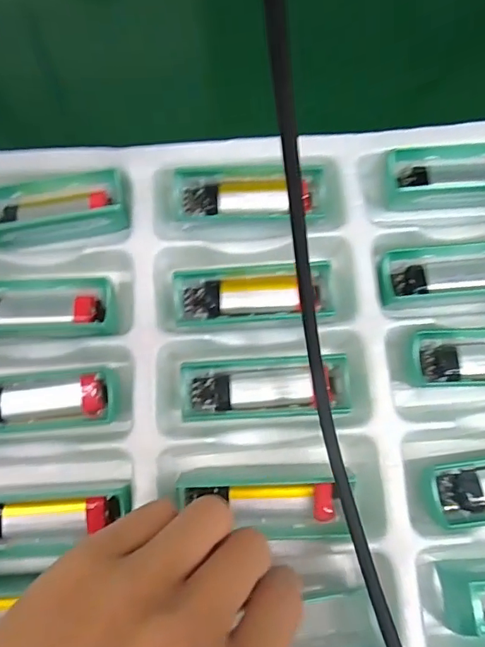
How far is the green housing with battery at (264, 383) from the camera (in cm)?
23.0
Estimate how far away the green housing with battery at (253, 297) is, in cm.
24.3
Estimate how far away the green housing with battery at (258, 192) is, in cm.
25.4
